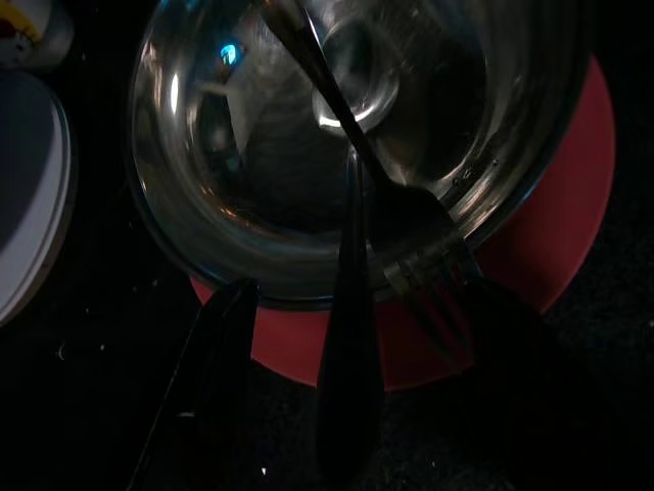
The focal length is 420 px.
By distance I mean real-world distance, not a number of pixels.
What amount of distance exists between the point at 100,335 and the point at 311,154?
0.192 m

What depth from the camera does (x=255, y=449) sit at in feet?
0.671

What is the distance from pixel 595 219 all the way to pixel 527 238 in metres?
0.023

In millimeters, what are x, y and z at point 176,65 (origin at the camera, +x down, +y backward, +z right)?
(-73, -172, -64)

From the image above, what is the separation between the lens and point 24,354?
0.957 feet

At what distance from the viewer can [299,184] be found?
0.572 feet

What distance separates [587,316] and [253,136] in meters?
0.155

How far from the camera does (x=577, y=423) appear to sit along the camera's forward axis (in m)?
0.063

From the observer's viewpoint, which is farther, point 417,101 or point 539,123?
point 417,101

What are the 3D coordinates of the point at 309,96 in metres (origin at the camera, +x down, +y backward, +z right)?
(-0.063, -0.181, -0.009)

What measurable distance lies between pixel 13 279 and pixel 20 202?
56 millimetres

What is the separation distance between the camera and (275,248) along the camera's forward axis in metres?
0.159

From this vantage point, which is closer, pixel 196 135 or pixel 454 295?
pixel 454 295

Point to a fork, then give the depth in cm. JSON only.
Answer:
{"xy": [404, 230], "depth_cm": 12.1}

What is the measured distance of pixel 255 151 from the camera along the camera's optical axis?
0.590 ft

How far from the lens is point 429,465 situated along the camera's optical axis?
17.0 centimetres

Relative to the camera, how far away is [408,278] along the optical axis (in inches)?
4.47

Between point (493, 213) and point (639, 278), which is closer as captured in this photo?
point (493, 213)
